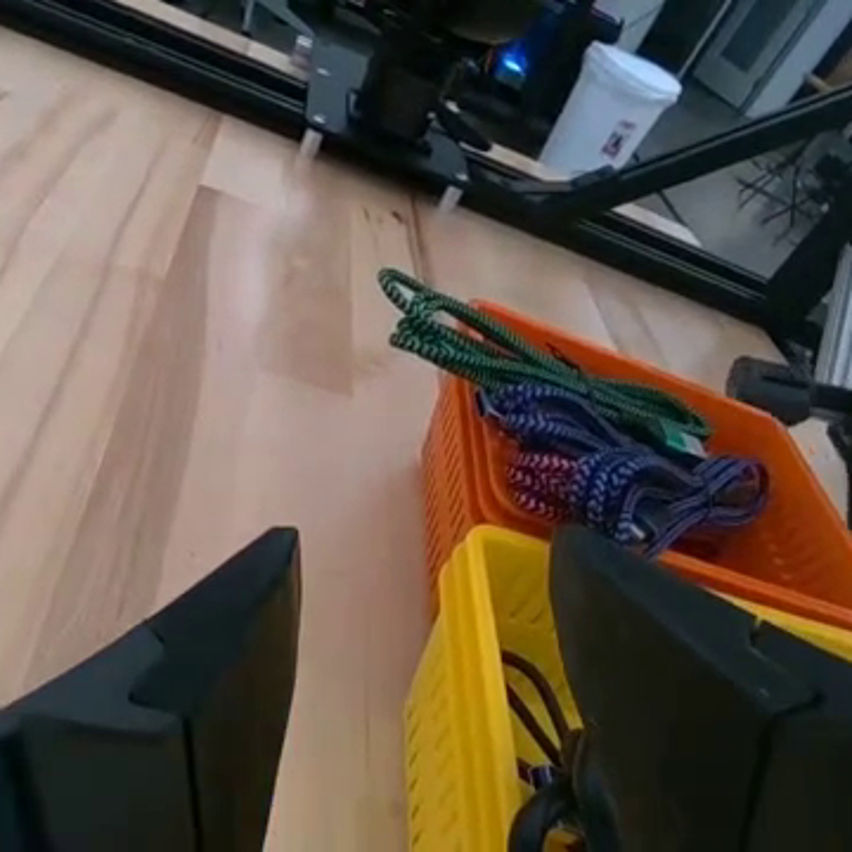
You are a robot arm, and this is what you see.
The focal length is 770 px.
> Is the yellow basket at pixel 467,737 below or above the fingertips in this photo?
In the photo, the yellow basket at pixel 467,737 is below the fingertips.
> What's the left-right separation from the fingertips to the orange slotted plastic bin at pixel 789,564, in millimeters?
About 151 millimeters to the right, I think.
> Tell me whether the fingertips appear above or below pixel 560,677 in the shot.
In the shot, the fingertips are above pixel 560,677.
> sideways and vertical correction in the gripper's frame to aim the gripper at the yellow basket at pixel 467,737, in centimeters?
Shift 1.3 centimeters to the right and 6.6 centimeters down.
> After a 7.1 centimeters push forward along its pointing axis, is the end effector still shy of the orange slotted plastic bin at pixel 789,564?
yep
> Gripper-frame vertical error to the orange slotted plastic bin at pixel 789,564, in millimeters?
You'd move 89 millimeters down.
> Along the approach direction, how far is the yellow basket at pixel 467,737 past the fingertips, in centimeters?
Around 4.0 centimeters to go.
